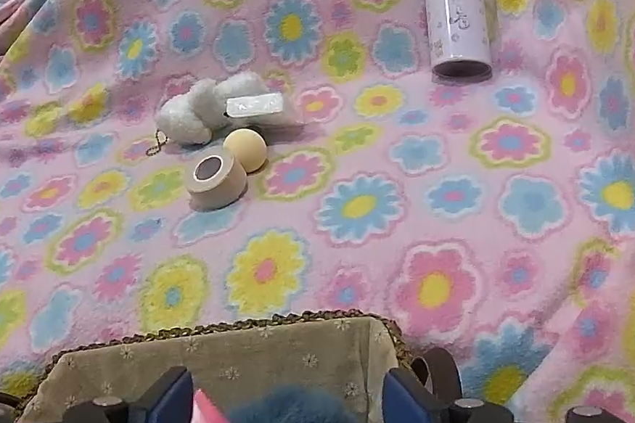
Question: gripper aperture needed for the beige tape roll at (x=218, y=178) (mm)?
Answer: 47 millimeters

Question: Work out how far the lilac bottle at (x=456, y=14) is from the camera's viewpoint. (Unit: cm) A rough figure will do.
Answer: 49 centimeters

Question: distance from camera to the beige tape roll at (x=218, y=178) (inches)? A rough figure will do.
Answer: 17 inches

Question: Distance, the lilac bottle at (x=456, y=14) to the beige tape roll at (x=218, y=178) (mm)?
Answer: 292 millimeters

